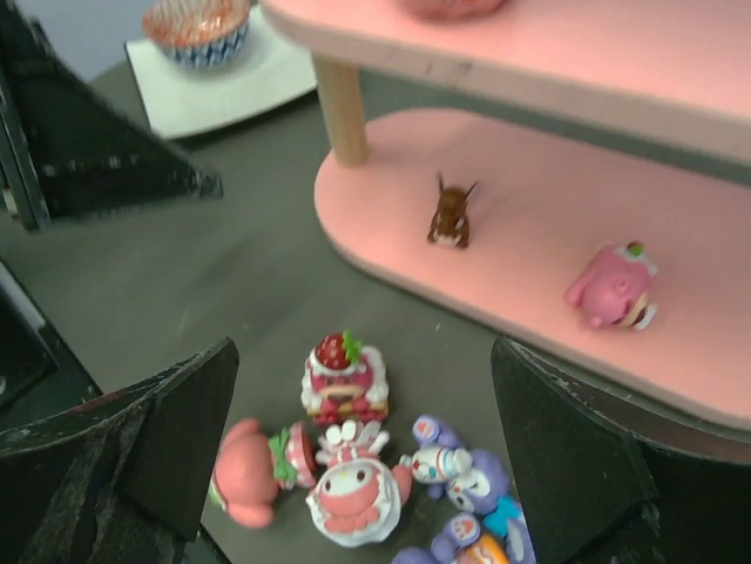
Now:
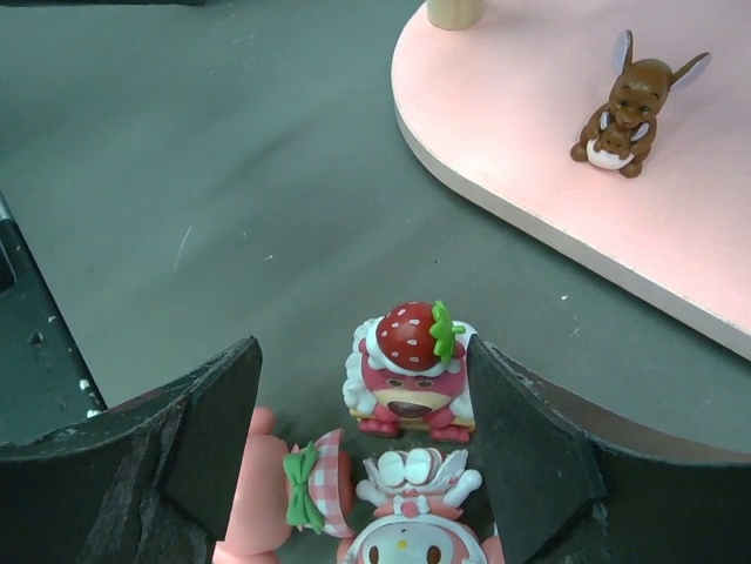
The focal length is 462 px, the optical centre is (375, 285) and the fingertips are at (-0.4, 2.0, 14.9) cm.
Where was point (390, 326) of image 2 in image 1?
[321, 347]
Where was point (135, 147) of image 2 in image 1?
[138, 263]
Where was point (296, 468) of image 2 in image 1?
[276, 444]
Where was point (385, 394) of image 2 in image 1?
[325, 391]
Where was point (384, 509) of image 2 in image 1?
[332, 461]
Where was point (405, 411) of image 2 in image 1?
[338, 402]
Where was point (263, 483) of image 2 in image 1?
[257, 458]
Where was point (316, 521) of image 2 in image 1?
[292, 473]
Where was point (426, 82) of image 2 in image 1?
[336, 201]
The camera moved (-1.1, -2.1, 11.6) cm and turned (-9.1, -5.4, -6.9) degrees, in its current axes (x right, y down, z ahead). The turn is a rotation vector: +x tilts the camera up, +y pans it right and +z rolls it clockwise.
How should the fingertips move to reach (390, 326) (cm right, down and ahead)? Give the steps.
Match in image 1: (321, 347)
Lens distortion: small
Without the rotation = (321, 347) rotated by (9.1, 5.4, 6.9) degrees = (362, 269)
Disparity in y = 269 - 326 = -57 px
Pixels from centre = 269 - 285 = -16 px
Depth = (focal length × move down - pixels from centre × move ahead) / disparity = (462 × (-2.1) - (-16) × 11.6) / (-57) = (-970.2 - (-185.6)) / (-57) = -784.6 / (-57) = 13.8 cm
Right of the camera = (x - centre x) × depth / focal length = (390 - 375) × 13.8 / 462 = 0.4 cm
Down from the camera = (y - centre y) × depth / focal length = (326 - 285) × 13.8 / 462 = 1.2 cm
Offset = (right, down, depth) - fingertips = (0.4, 1.2, 13.8) - (-0.4, 2.0, 14.9) = (0.8, -0.8, -1.1) cm
Between the fingers? maybe
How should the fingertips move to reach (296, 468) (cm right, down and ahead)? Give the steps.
Match in image 1: (276, 444)
Lens distortion: small
Without the rotation = (276, 444) rotated by (9.1, 5.4, 6.9) degrees = (311, 354)
Disparity in y = 354 - 468 = -114 px
Pixels from centre = 354 - 285 = 69 px
Depth = (focal length × move down - pixels from centre × move ahead) / disparity = (462 × (-2.1) - 69 × 11.6) / (-114) = (-970.2 - 800.4) / (-114) = -1770.6 / (-114) = 15.5 cm
Right of the camera = (x - centre x) × depth / focal length = (296 - 375) × 15.5 / 462 = -2.7 cm
Down from the camera = (y - centre y) × depth / focal length = (468 - 285) × 15.5 / 462 = 6.1 cm
Offset = (right, down, depth) - fingertips = (-2.7, 6.1, 15.5) - (-0.4, 2.0, 14.9) = (-2.3, 4.1, 0.6) cm
Between the fingers? no
